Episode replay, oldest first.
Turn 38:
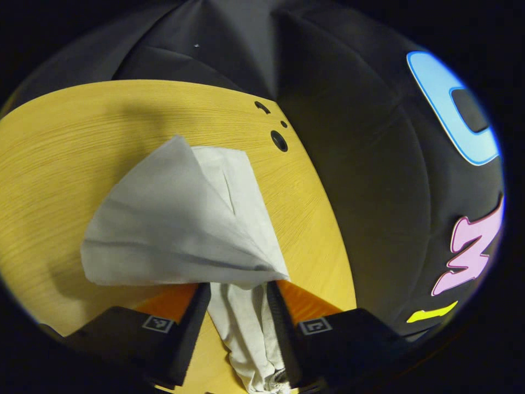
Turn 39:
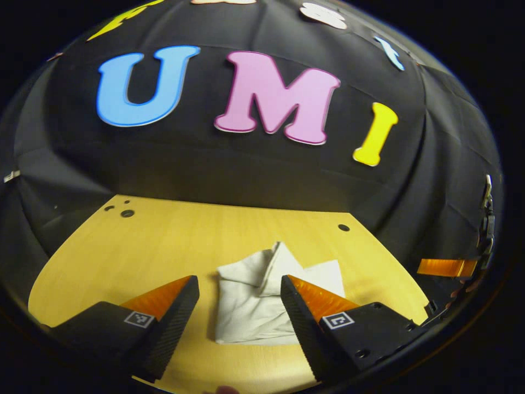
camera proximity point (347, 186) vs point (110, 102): point (110, 102)
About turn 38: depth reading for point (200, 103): 0.217 meters
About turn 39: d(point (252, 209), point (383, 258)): 0.553 meters
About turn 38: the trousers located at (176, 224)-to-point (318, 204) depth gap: 0.275 meters
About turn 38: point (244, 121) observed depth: 0.289 meters
